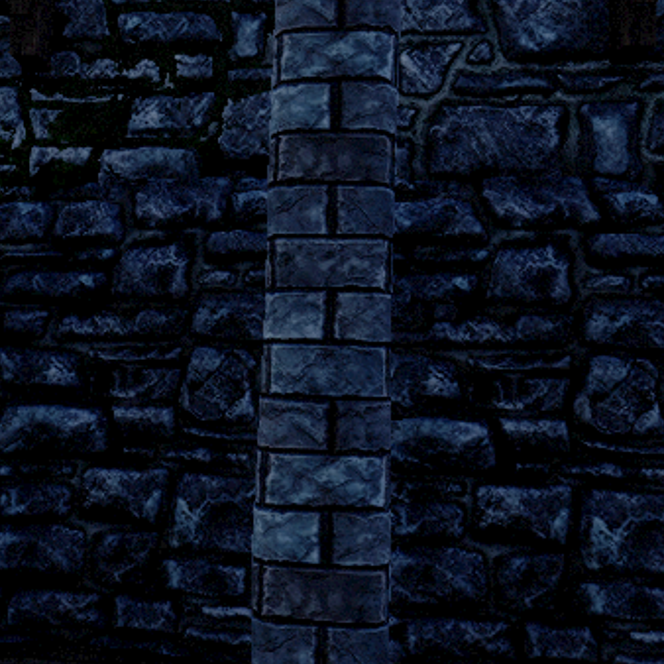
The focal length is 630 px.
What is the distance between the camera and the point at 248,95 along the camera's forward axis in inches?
177

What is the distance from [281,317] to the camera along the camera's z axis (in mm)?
1790

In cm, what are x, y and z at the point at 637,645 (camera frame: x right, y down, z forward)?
(165, 172, 355)

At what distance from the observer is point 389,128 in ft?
6.07

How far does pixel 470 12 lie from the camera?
4425mm

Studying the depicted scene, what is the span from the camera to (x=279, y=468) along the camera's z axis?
174cm

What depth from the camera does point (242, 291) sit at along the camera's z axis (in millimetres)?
3901

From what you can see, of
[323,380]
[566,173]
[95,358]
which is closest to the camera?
[323,380]

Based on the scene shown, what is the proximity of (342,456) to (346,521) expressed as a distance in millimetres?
175

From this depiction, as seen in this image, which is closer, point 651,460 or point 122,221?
point 651,460

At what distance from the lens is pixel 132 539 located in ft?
12.2

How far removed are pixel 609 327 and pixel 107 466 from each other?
10.4 feet

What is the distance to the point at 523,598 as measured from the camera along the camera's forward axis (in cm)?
360

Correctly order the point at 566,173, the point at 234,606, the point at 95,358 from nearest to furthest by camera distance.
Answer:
the point at 234,606, the point at 95,358, the point at 566,173

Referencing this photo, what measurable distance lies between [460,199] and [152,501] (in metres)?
2.73

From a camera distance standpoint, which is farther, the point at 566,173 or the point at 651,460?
the point at 566,173

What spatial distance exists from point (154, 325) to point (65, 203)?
1222mm

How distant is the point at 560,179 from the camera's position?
168 inches

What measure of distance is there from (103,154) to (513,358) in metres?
3.18

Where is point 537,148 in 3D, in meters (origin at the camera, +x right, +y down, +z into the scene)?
(1.36, -1.23, 4.34)

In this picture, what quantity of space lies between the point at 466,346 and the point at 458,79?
189cm

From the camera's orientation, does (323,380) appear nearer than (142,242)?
Yes

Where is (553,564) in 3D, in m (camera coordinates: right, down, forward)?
(1.24, 1.32, 3.64)
